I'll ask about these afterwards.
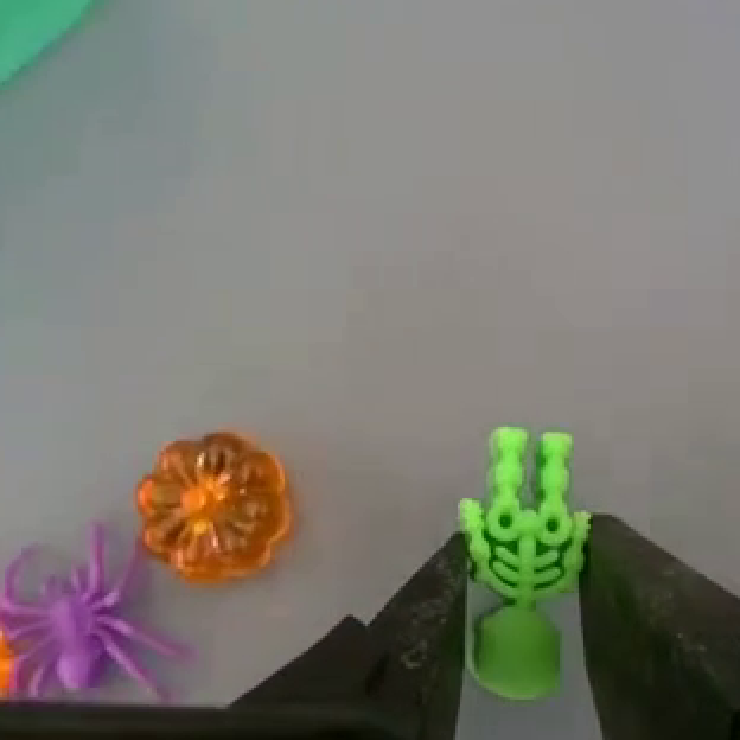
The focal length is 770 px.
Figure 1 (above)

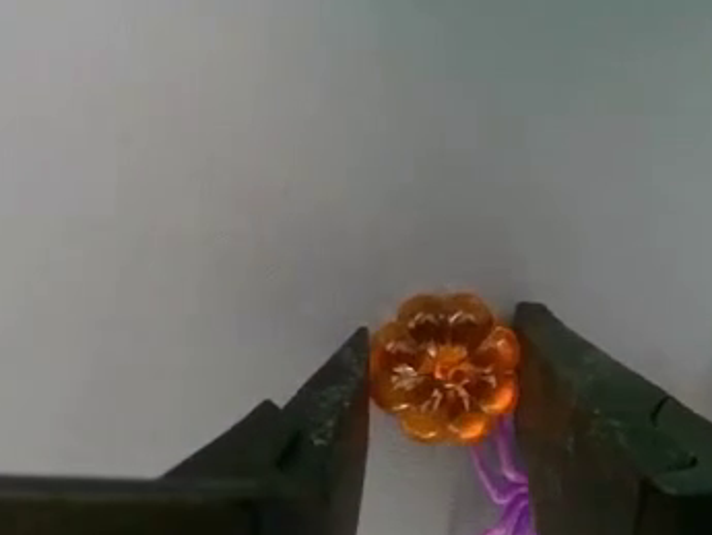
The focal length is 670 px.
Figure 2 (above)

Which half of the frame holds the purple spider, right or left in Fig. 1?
left
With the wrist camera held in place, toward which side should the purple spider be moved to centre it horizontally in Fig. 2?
left
